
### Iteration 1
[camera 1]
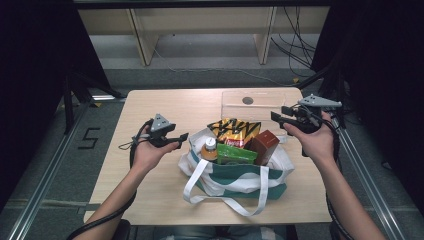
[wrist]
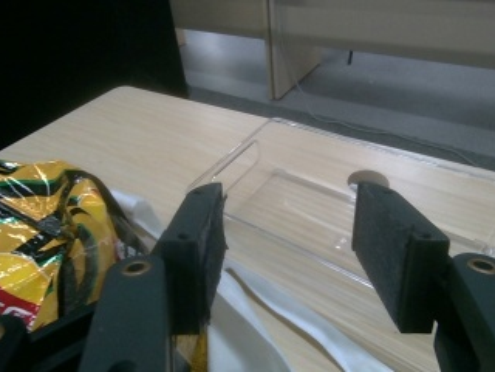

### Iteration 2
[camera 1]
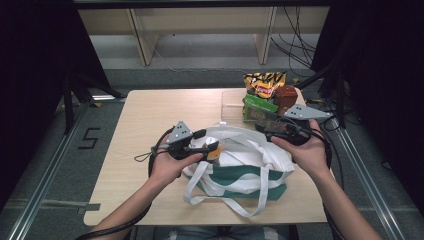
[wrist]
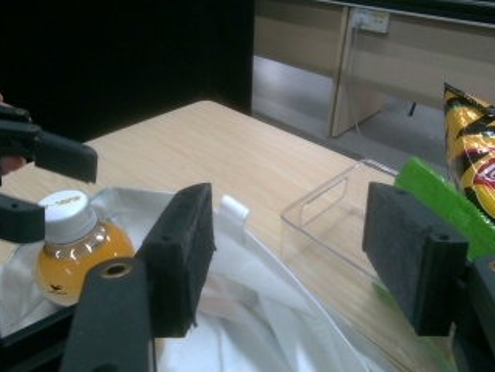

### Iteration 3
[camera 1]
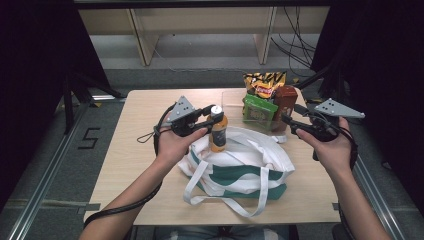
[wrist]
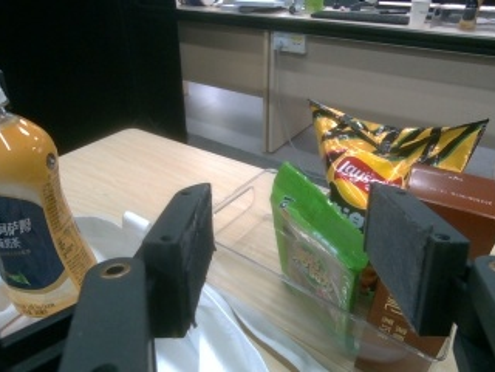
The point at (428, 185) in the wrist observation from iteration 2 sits 0.227 meters from the camera.
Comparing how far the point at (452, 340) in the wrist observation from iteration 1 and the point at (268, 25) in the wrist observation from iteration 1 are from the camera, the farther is the point at (268, 25) in the wrist observation from iteration 1.
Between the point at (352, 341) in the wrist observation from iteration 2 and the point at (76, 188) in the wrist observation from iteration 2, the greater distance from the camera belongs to the point at (76, 188) in the wrist observation from iteration 2.
